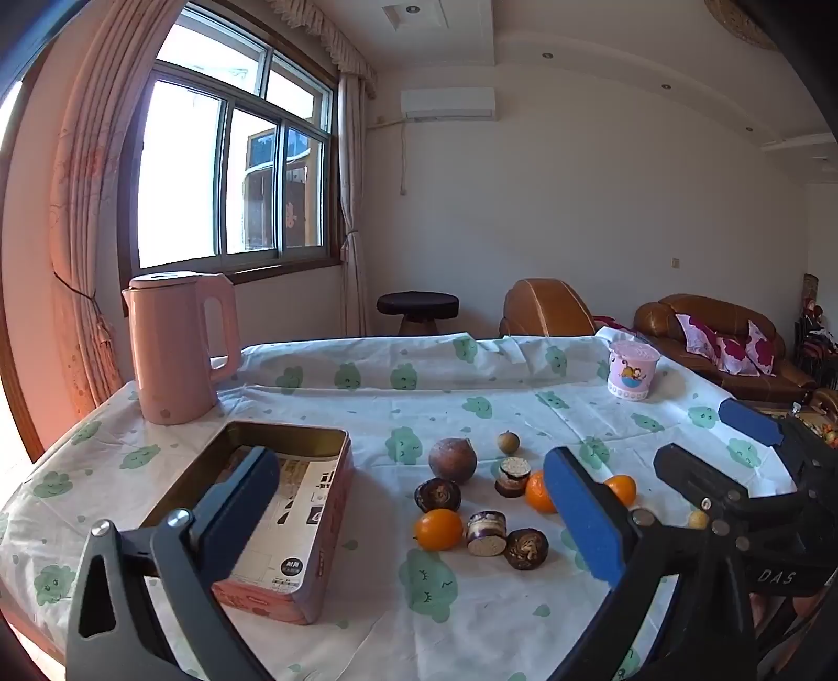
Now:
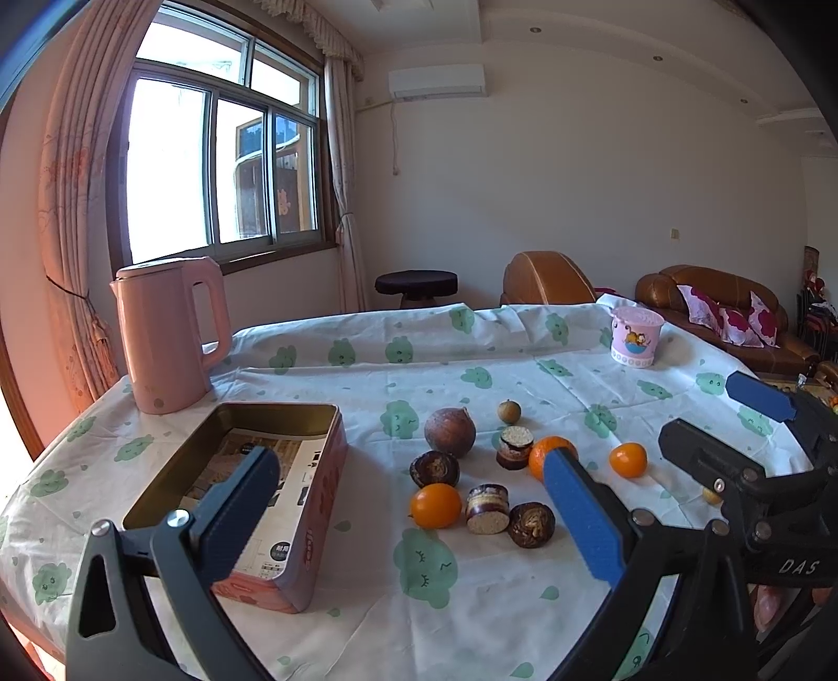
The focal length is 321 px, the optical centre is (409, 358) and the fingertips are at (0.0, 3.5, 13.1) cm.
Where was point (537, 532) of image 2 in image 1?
[531, 555]
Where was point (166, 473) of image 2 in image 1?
[177, 487]
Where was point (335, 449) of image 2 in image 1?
[344, 472]
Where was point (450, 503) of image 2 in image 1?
[452, 527]
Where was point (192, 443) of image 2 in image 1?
[202, 459]
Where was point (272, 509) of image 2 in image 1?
[281, 526]
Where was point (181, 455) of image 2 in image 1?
[191, 470]
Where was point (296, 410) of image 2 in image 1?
[305, 432]
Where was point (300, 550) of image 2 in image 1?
[314, 567]
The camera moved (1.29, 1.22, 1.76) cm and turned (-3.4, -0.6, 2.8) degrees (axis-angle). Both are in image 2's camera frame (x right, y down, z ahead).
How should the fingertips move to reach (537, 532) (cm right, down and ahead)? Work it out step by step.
In image 1: (531, 555)
Lens distortion: too large to triangulate
Depth ~ 19.0 cm
Right of the camera ~ 9.0 cm
Down from the camera ~ 12.3 cm
Offset = (right, down, depth) - fingertips = (9.0, 12.3, 19.0) - (0.0, 3.5, 13.1) = (9.0, 8.8, 5.9) cm
Would the fingertips close on that exact spot? no
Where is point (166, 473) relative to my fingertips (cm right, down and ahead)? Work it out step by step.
In image 1: (177, 487)
Lens distortion: too large to triangulate
Depth ~ 21.2 cm
Right of the camera ~ -21.8 cm
Down from the camera ~ 10.3 cm
Offset = (right, down, depth) - fingertips = (-21.8, 10.3, 21.2) - (0.0, 3.5, 13.1) = (-21.8, 6.8, 8.1) cm
Would the fingertips close on that exact spot? no
